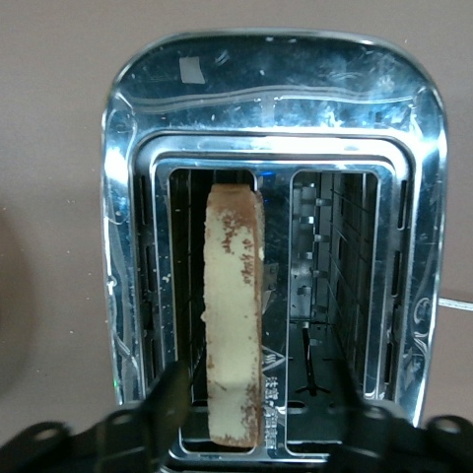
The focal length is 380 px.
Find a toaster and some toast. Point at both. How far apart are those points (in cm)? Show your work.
Toaster: at (272, 79), depth ≈ 15.1 cm
Toast: at (235, 315), depth ≈ 12.7 cm
Offset across the image ≈ 9.0 cm
Depth offset = 15.1 - 12.7 = 2.4 cm
Total distance = √(offset across the image² + depth offset²) = √(9.0² + 2.4²) = 9.3 cm
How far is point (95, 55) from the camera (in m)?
0.317
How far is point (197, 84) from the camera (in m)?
0.151
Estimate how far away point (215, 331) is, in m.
0.127
